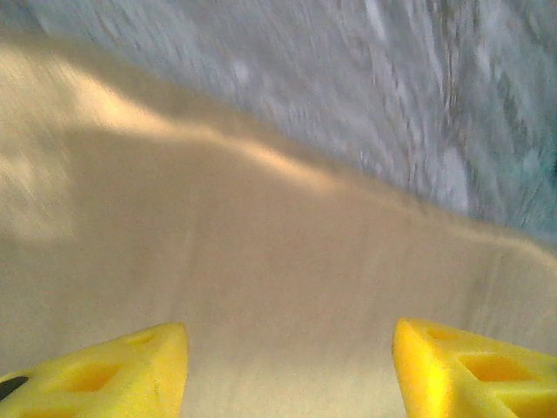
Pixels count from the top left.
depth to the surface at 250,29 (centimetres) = 17.6
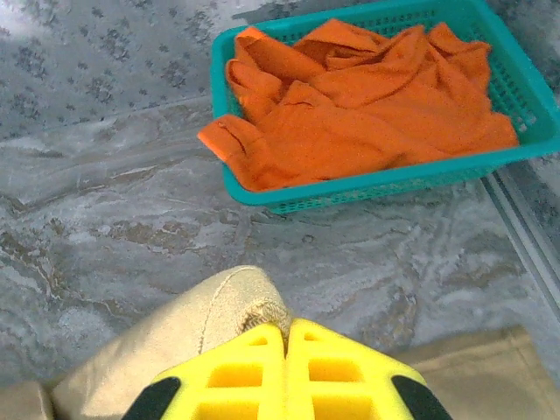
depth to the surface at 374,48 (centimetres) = 42.6
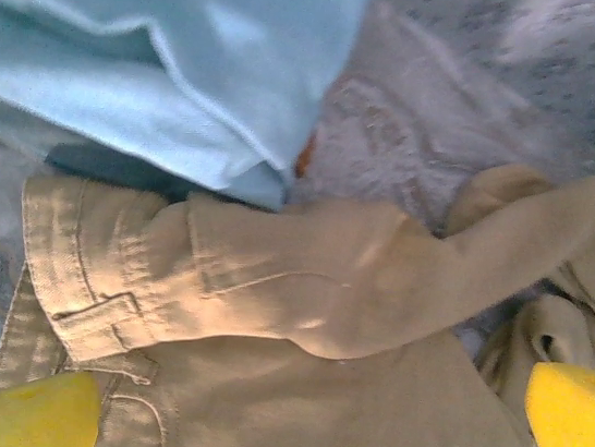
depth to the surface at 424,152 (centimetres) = 42.2
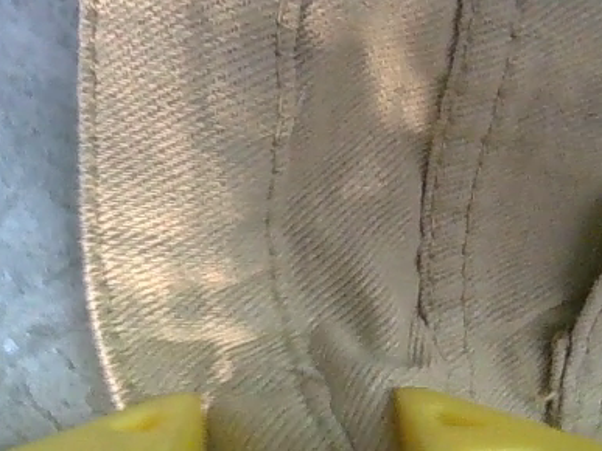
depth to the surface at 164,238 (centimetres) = 9.6
